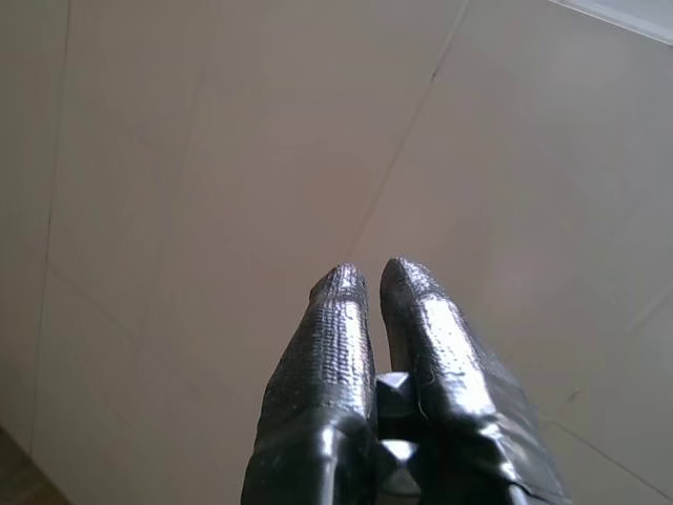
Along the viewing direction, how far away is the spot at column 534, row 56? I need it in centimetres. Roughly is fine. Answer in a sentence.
I'd estimate 26 centimetres.
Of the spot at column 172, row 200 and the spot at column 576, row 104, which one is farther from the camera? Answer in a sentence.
My answer is the spot at column 172, row 200.
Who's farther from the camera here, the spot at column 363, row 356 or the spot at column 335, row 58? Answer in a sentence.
That would be the spot at column 335, row 58.
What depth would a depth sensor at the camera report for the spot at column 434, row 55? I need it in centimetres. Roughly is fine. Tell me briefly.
About 29 centimetres.
